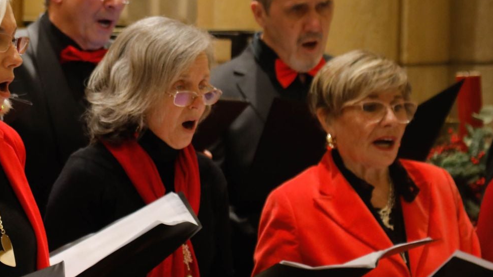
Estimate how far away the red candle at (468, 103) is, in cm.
906.2
